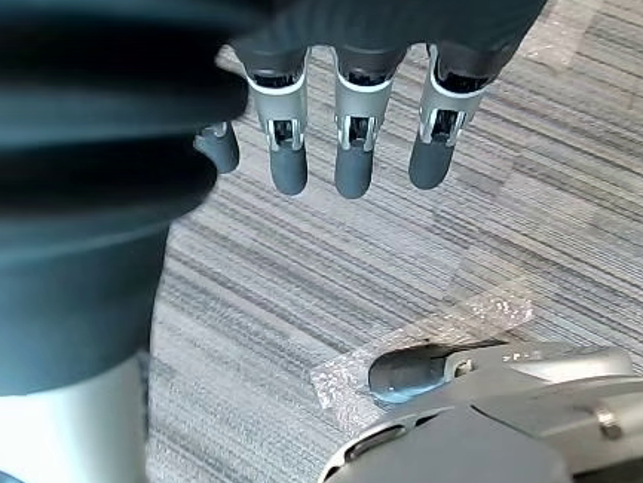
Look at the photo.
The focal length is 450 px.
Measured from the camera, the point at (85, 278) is 2.2 inches away.
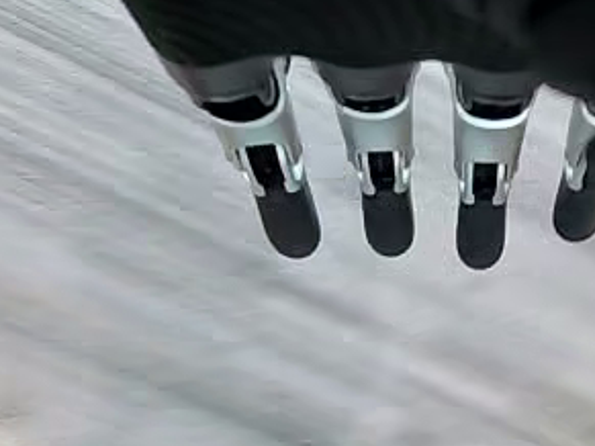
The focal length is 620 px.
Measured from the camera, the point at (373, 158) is 6.1 inches away.
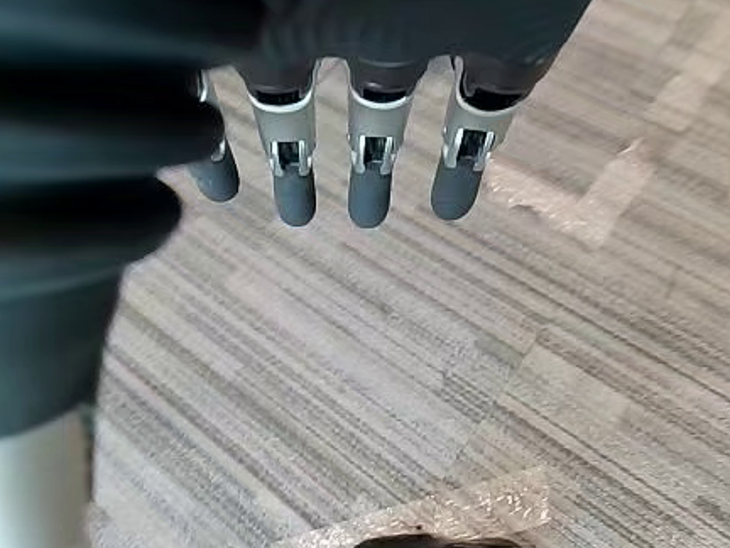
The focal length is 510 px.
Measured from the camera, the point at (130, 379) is 22.8 inches away.
